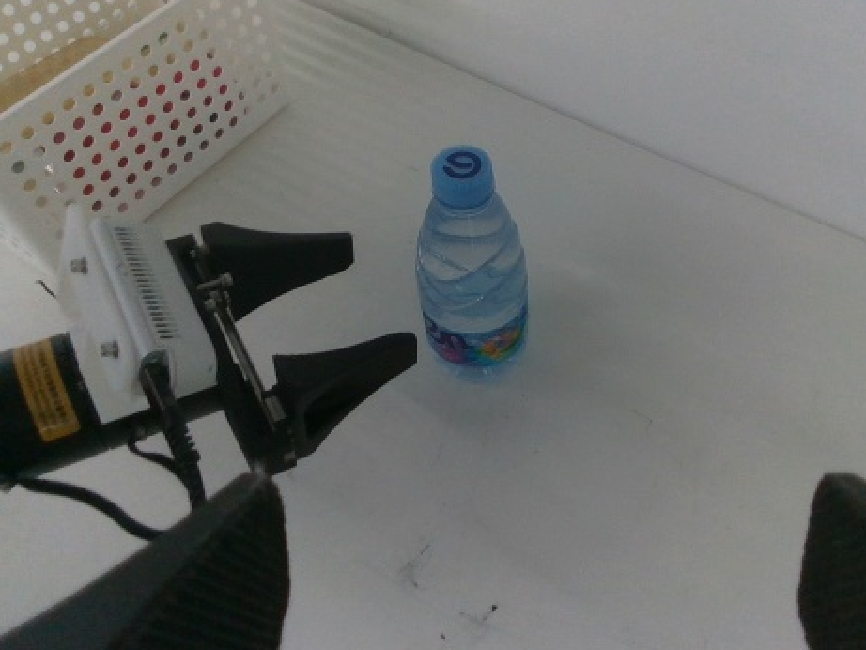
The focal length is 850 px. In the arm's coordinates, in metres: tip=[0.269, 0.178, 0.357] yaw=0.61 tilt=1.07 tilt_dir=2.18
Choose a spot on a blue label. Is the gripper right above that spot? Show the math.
Blue label: pixel (464, 348)
Spot straight below the gripper: below the picture
Gap right in the picture ≈ -0.031 m
Gap up in the picture ≈ 0.263 m
Picture right, in the arm's axes = (cos(yaw), sin(yaw)) = (cos(0.61), sin(0.61)) = (0.820, 0.573)
Picture up, in the arm's axes = (-sin(yaw), cos(yaw)) = (-0.573, 0.820)
Move = gap right × picture right + gap up × picture up = -0.031 × (0.820, 0.573) + 0.263 × (-0.573, 0.820) = (-0.176, 0.198) m
Target = tip + move = (0.269, 0.178) + (-0.176, 0.198) = (0.093, 0.376) m
Length of the move = √((-0.176)² + 0.198²) = 0.265 m
Lined up (within 0.02 m)? 0.265 ≥ 0.02, so no
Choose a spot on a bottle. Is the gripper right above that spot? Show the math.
Bottle: pixel (472, 277)
Spot straight below the gripper: below the picture
Gap right in the picture ≈ -0.023 m
Gap up in the picture ≈ 0.262 m
Picture right, in the arm's axes = (cos(yaw), sin(yaw)) = (cos(0.61), sin(0.61)) = (0.820, 0.573)
Picture up, in the arm's axes = (-sin(yaw), cos(yaw)) = (-0.573, 0.820)
Move = gap right × picture right + gap up × picture up = -0.023 × (0.820, 0.573) + 0.262 × (-0.573, 0.820) = (-0.169, 0.202) m
Target = tip + move = (0.269, 0.178) + (-0.169, 0.202) = (0.100, 0.380) m
Length of the move = √((-0.169)² + 0.202²) = 0.263 m
Lined up (within 0.02 m)? 0.263 ≥ 0.02, so no
